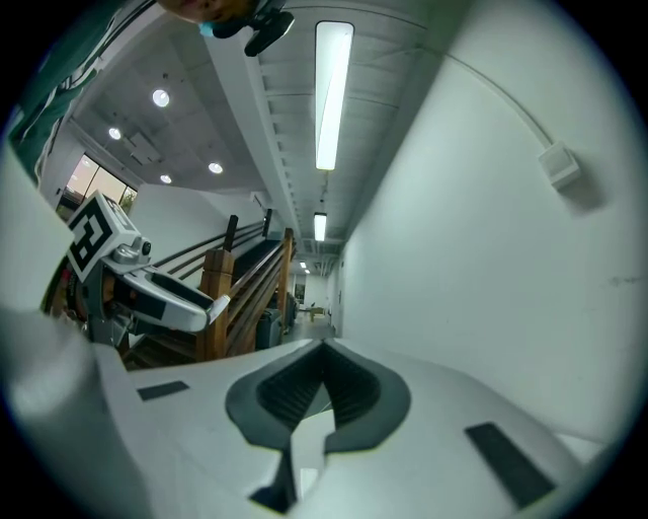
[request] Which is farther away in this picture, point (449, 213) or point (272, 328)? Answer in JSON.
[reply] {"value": "point (272, 328)"}
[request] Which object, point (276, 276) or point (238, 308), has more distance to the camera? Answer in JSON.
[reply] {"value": "point (276, 276)"}
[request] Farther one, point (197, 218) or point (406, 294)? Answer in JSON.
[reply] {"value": "point (197, 218)"}
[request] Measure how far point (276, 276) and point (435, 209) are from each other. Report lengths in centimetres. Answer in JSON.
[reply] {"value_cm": 254}
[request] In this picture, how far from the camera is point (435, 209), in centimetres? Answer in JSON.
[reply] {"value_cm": 63}
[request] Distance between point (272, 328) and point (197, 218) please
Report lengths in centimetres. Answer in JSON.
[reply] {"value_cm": 237}
